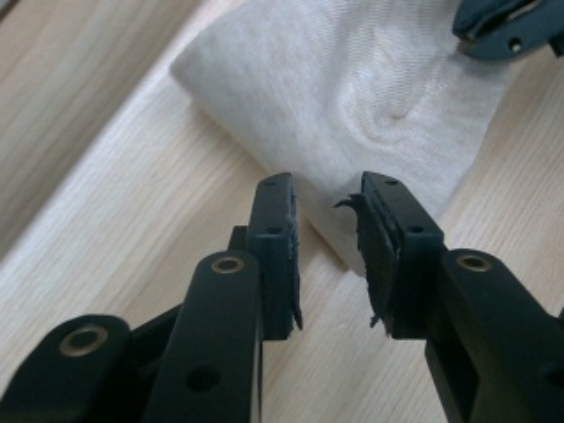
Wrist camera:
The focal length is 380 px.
Depth-wise, of the surface at (187, 309) and the surface at (408, 101), the nearer is the surface at (187, 309).
The camera sees the surface at (552, 36) at a depth of 9cm.
Along the camera's viewing axis, the surface at (397, 342) is 13cm out.
From the surface at (552, 36) to the surface at (171, 23) it is 11cm.
